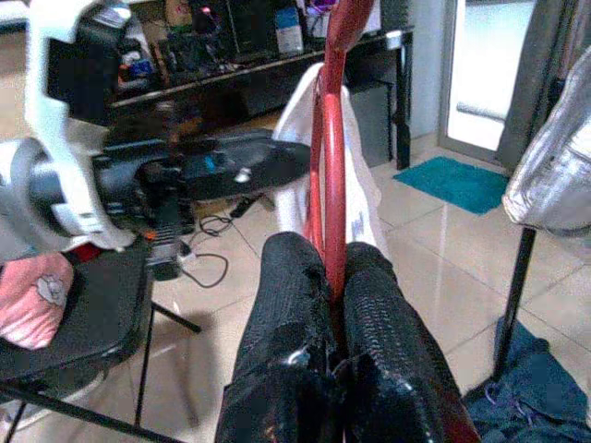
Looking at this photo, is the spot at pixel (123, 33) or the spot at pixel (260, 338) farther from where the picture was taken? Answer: the spot at pixel (123, 33)
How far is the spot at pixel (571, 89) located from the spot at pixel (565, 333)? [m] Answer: 0.707 m
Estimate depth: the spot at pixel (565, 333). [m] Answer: 0.955 m
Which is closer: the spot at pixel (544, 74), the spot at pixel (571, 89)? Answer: the spot at pixel (571, 89)
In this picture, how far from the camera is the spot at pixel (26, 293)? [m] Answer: 0.744 m
